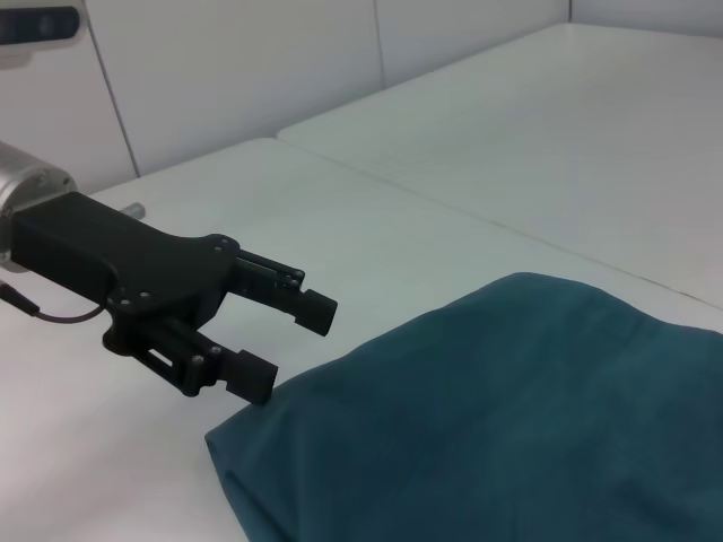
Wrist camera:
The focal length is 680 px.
(1) The spot at [112, 355] vs the spot at [332, 449]: is the first one farther from the camera? Reply YES or NO.
Solution: YES
(2) At what distance from the camera does the shirt located at [508, 419] appear? Give it in millimeters.
Solution: 411 mm
(3) Tell me the distance between the spot at [221, 27] and the spot at [332, 449]. Give it in millimeters.
Solution: 647 mm
